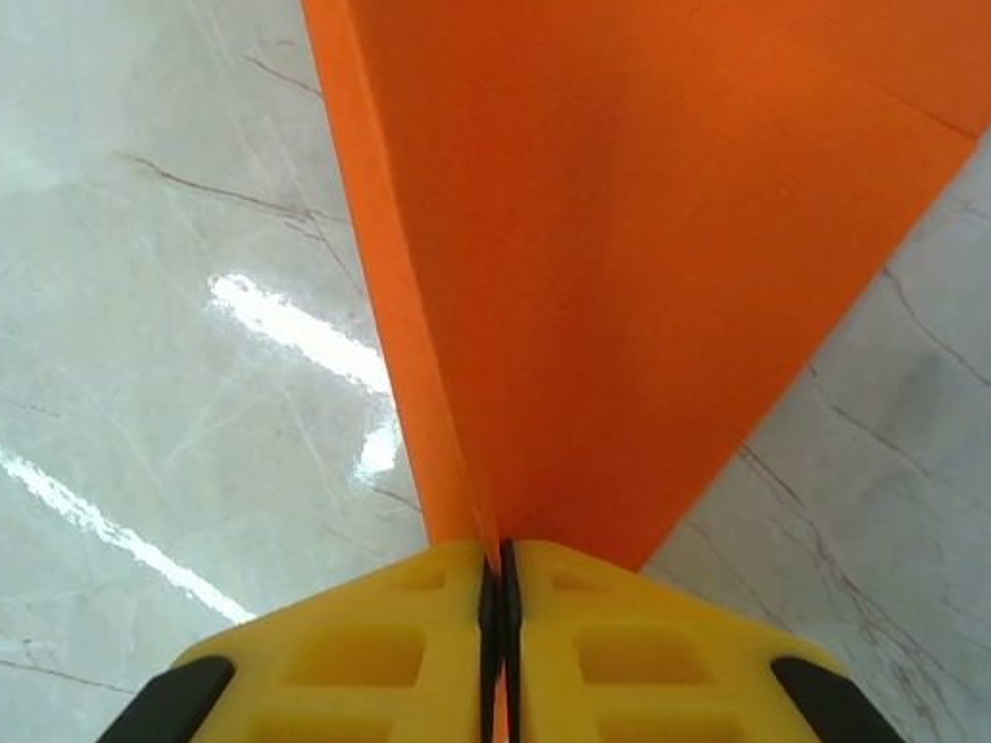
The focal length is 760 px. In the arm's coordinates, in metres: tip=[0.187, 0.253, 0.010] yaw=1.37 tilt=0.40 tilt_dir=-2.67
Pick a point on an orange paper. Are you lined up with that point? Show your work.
Orange paper: pixel (655, 81)
Where the gripper would land: (507, 568)
Offset right in the picture ≈ 0.018 m
Offset up in the picture ≈ 0.058 m
Picture right, in the arm's axes = (cos(yaw), sin(yaw)) = (cos(1.37), sin(1.37)) = (0.199, 0.980)
Picture up, in the arm's axes = (-sin(yaw), cos(yaw)) = (-0.980, 0.199)
Move = offset right × picture right + offset up × picture up = 0.018 × (0.199, 0.980) + 0.058 × (-0.980, 0.199) = (-0.053, 0.029) m
New position = tip + move = (0.187, 0.253) + (-0.053, 0.029) = (0.134, 0.282) m
Length of the move = √((-0.053)² + 0.029²) = 0.060 m
Lined up (within 0.02 m)? 0.060 ≥ 0.02, so no
